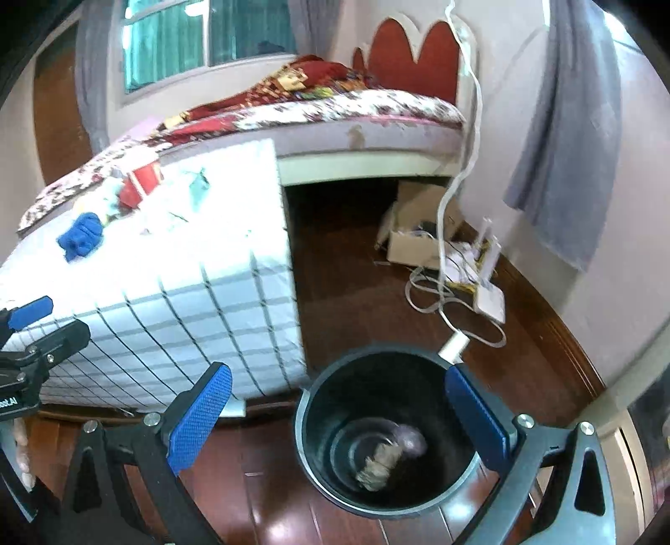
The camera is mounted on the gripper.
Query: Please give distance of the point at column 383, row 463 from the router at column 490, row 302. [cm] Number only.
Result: 55.8
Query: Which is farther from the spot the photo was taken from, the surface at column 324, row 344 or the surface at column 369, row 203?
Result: surface at column 369, row 203
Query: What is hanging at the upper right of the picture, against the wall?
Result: A grey curtain
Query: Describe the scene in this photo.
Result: A bedroom is seen from above the floor, with a bed covered in patterned bedding and small items lying on a white cloth with dark grid lines. Black gripper jaws with blue pads reach in at both lower sides, around a dark round bin with a few bits of rubbish in it. Behind the bin are a carton, a white device with antennas and a trailing white cable.
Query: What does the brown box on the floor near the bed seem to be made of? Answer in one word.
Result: Cardboard
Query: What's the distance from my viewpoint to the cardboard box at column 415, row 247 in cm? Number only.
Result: 81.8
